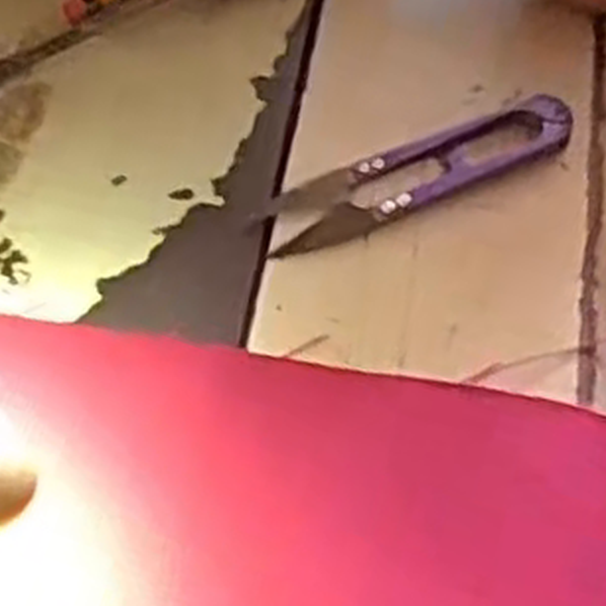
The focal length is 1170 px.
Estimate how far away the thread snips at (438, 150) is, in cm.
35.6
